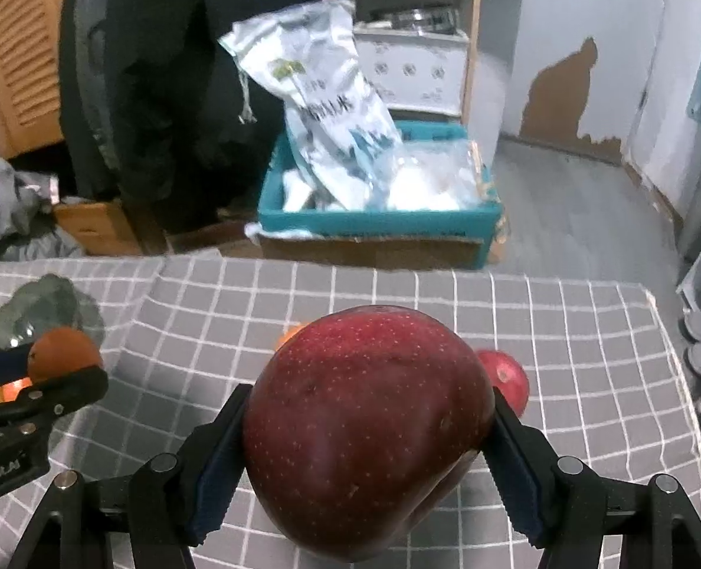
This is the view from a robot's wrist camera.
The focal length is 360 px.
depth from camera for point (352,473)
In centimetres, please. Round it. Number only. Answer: 7
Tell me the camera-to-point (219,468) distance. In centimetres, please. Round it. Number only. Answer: 8
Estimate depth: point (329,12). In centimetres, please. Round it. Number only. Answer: 47
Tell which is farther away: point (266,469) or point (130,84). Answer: point (130,84)
